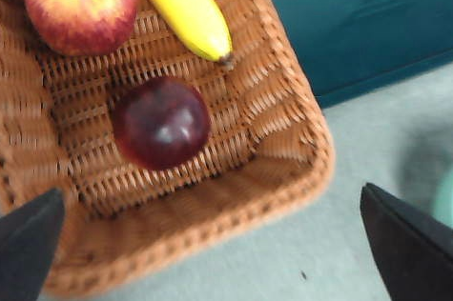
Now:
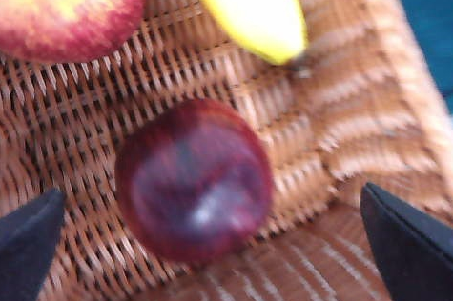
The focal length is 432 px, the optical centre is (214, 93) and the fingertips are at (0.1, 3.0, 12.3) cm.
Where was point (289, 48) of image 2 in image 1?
[221, 50]
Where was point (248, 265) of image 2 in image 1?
[195, 191]
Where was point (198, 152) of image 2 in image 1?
[165, 93]
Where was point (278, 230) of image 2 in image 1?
[216, 174]
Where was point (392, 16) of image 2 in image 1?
[277, 31]
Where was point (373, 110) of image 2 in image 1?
[271, 89]
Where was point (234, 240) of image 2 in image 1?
[185, 148]
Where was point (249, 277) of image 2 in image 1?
[195, 196]
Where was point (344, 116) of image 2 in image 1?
[257, 97]
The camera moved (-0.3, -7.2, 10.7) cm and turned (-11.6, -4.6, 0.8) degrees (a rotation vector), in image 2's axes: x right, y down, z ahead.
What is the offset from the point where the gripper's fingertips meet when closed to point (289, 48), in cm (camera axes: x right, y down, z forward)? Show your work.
In image 1: (221, 50)
Lens distortion: small
Corrected for the turn = (221, 50) rotated by (11.6, 4.6, -0.8) degrees = (256, -42)
Disparity in y = -42 - 48 = -90 px
Pixels from centre = -42 - 93 = -135 px
Depth = (focal length * move down - pixels from centre * move ahead) / disparity = (432 * (-7.2) - (-135) * 10.7) / (-90) = (-3110.4 - (-1444.5)) / (-90) = -1665.9 / (-90) = 18.5 cm
Right of the camera = (x - centre x) * depth / focal length = (289 - 214) * 18.5 / 432 = 3.2 cm
Down from the camera = (y - centre y) * depth / focal length = (48 - 93) * 18.5 / 432 = -1.9 cm
From the fingertips = (right, down, depth) - fingertips = (3.2, -1.9, 18.5) - (0.1, 3.0, 12.3) = (3.1, -4.9, 6.2) cm
Would the fingertips close on that exact spot? no
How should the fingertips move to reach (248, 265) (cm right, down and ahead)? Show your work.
In image 1: (195, 191)
Lens distortion: small
Corrected for the turn = (195, 191) rotated by (11.6, 4.6, -0.8) degrees = (231, 102)
Disparity in y = 102 - 265 = -163 px
Pixels from centre = 102 - 93 = 9 px
Depth = (focal length * move down - pixels from centre * move ahead) / disparity = (432 * (-7.2) - 9 * 10.7) / (-163) = (-3110.4 - 96.3) / (-163) = -3206.7 / (-163) = 19.7 cm
Right of the camera = (x - centre x) * depth / focal length = (248 - 214) * 19.7 / 432 = 1.6 cm
Down from the camera = (y - centre y) * depth / focal length = (265 - 93) * 19.7 / 432 = 7.8 cm
From the fingertips = (right, down, depth) - fingertips = (1.6, 7.8, 19.7) - (0.1, 3.0, 12.3) = (1.5, 4.8, 7.4) cm
Would the fingertips close on that exact spot? no
